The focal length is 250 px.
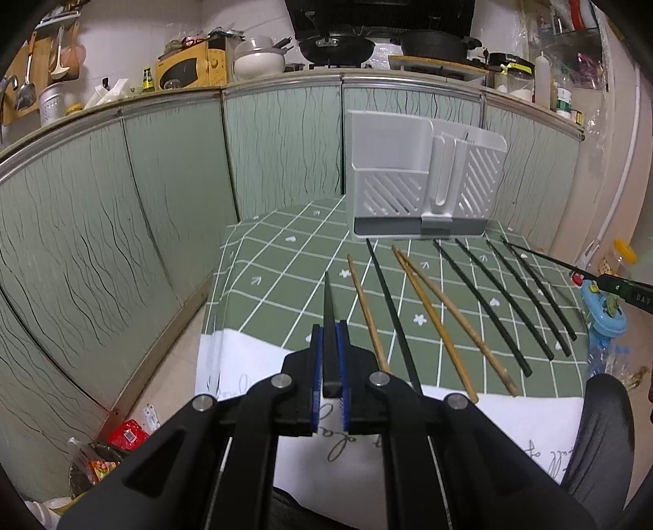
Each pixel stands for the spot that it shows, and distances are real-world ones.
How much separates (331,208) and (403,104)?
0.48 m

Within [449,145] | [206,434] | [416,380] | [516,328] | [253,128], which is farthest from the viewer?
[253,128]

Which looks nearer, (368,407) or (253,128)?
(368,407)

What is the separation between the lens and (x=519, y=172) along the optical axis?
619mm

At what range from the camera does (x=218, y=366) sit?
0.715ft

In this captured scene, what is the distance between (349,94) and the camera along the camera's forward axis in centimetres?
65.9

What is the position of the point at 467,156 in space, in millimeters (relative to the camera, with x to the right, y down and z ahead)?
(197, -153, 288)

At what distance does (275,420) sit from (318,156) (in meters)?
0.86

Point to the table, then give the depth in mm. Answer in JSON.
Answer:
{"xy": [285, 261], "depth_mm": 333}

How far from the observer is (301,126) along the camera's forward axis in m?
0.76

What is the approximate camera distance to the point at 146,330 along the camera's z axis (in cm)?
59.7

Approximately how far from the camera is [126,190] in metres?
0.47

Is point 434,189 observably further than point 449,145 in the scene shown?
Yes

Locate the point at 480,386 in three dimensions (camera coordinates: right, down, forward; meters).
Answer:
(0.140, 0.109, 0.177)

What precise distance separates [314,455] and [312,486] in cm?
2.5

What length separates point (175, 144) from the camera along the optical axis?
0.61 metres

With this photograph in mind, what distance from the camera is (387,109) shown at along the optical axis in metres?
0.66

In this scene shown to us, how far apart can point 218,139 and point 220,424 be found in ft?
3.22

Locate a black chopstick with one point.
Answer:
(327, 301)

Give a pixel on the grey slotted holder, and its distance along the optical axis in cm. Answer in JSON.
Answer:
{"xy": [420, 188], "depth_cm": 32.5}
